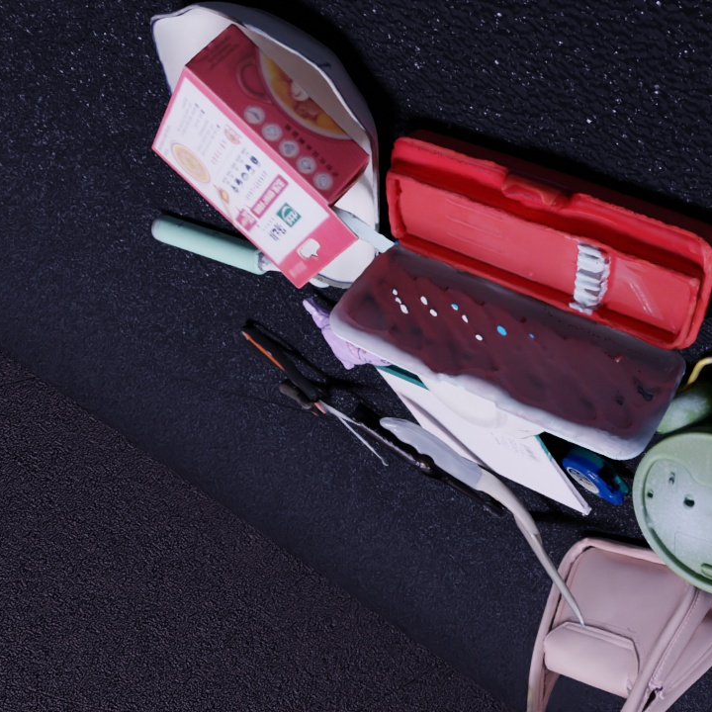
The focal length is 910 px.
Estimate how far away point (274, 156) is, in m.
0.514
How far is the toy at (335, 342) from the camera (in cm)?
80.9
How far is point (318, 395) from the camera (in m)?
1.010
